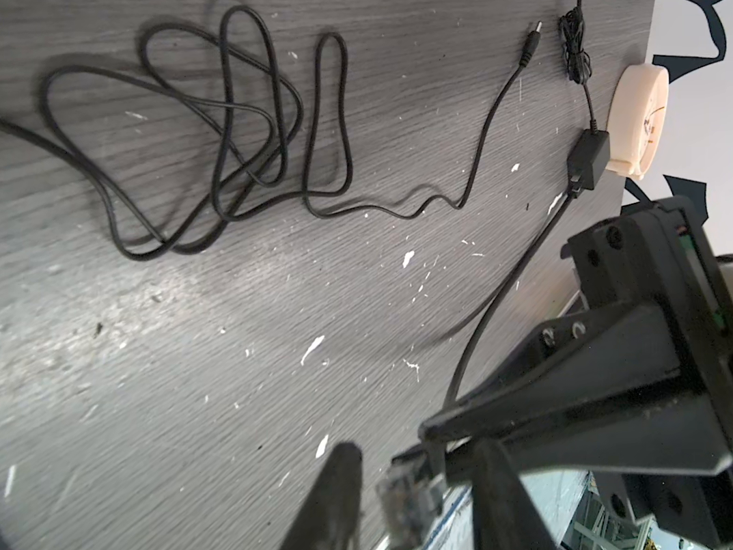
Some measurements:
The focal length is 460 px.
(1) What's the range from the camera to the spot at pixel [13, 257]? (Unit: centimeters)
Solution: Along the camera's viewing axis, the spot at pixel [13, 257] is 13.4 centimeters out.
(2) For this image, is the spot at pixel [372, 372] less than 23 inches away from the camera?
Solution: Yes
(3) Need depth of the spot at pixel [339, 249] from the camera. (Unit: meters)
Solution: In this image, the depth of the spot at pixel [339, 249] is roughly 0.226 meters.
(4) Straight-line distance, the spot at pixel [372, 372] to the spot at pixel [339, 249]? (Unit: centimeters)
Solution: Measured point to point, the spot at pixel [372, 372] and the spot at pixel [339, 249] are 8.6 centimeters apart.
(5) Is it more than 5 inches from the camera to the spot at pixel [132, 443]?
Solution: Yes
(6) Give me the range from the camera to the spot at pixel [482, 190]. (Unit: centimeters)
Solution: The spot at pixel [482, 190] appears at a camera distance of 31.7 centimeters.
